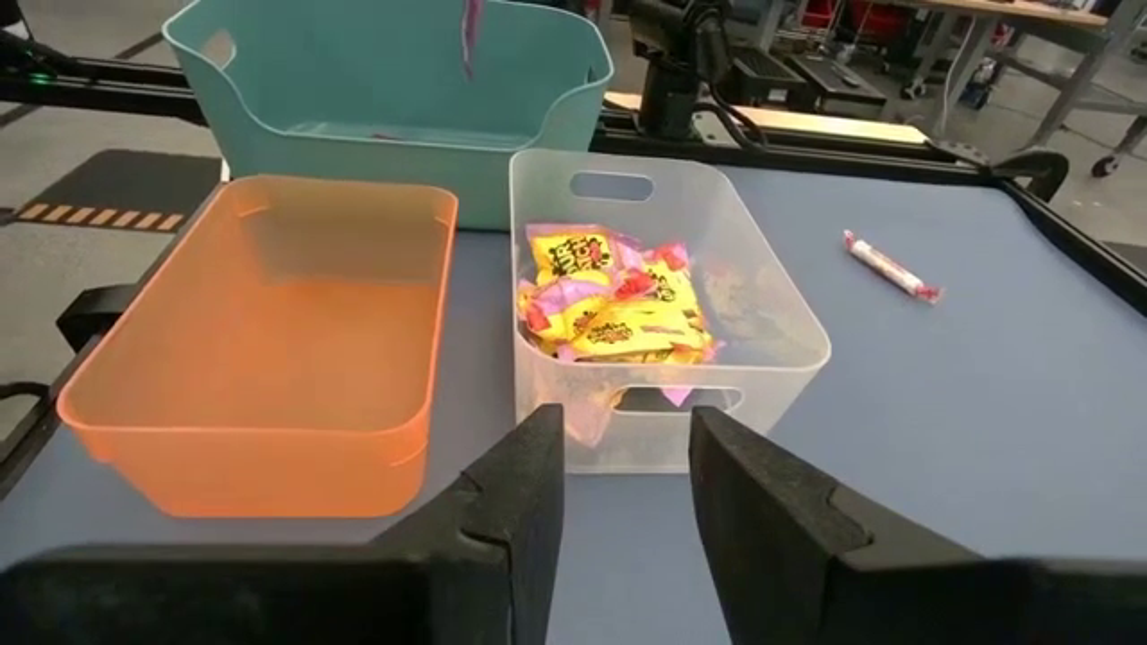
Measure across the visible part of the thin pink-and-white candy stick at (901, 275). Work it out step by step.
Actual size ≈ 8.6 cm
Edge pixels: (844, 239), (938, 299)
Size in the image = √((938 − 844)² + (299 − 239)²) = 112 px
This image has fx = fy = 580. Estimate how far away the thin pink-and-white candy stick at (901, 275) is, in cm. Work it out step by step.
Depth = focal length × actual size ÷ size in the image = 580 × 8.6 ÷ 112 = 44.5 cm
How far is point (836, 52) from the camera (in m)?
4.26
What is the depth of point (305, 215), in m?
0.34
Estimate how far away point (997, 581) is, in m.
0.04
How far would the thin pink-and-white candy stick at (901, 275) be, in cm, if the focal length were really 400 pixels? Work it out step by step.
Depth = focal length × actual size ÷ size in the image = 400 × 8.6 ÷ 112 = 30.7 cm
